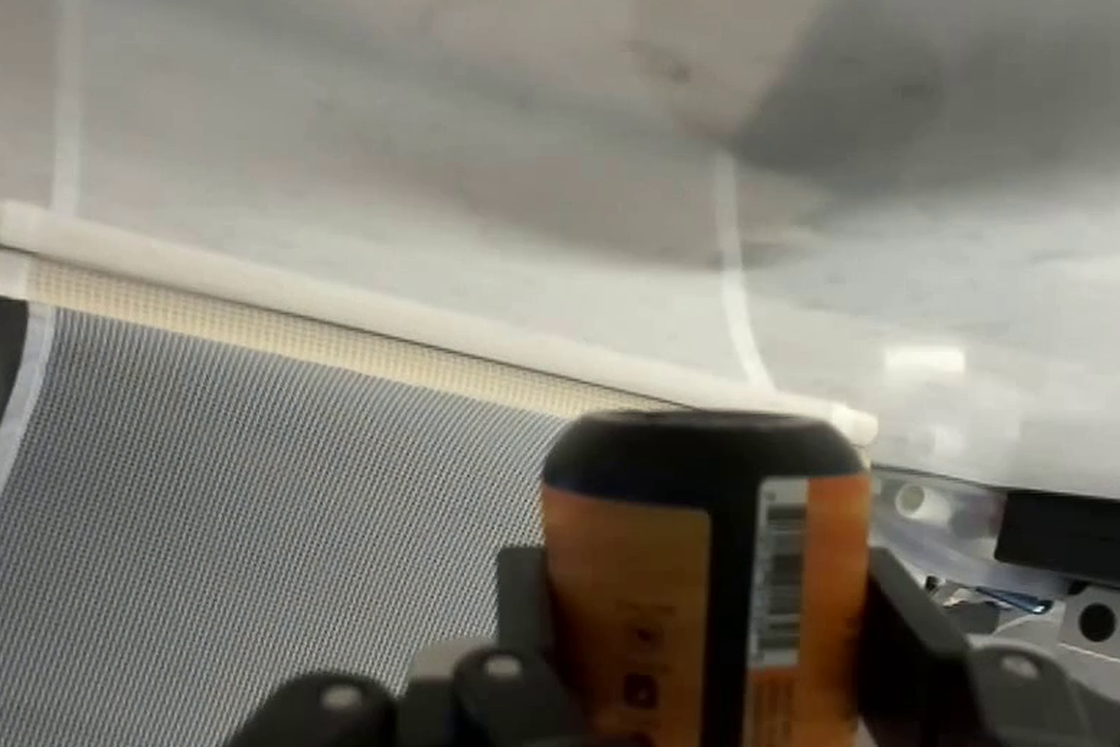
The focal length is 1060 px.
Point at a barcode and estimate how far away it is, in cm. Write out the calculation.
Position in the image: (786, 492)
Edge pixels: (773, 666), (782, 480)
Apparent size = √((782 - 773)² + (666 - 480)²) = 186 px
Actual size ≈ 2.5 cm
Depth = focal length · actual size / apparent size = 1060 · 2.5 / 186 = 14.2 cm
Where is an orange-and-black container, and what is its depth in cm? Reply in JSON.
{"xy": [702, 502], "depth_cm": 13.7}
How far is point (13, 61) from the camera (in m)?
0.134
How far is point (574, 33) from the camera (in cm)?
9.4
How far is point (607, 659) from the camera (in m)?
0.145
